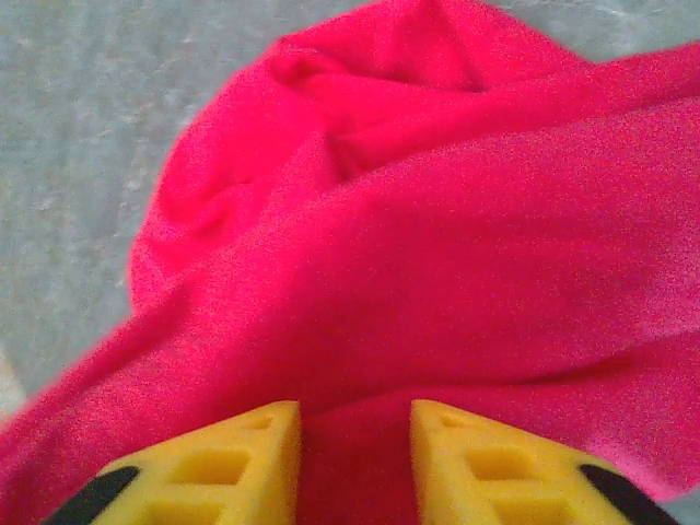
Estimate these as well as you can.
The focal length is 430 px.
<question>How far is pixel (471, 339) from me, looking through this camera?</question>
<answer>4.9 inches.</answer>
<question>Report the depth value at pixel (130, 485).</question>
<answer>2.4 inches.</answer>
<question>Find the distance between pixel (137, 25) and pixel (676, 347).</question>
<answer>13.1 inches.</answer>
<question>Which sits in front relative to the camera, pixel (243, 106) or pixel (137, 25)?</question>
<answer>Pixel (243, 106).</answer>
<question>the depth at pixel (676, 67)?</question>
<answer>5.3 inches.</answer>
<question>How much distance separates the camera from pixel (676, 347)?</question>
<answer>5.1 inches.</answer>
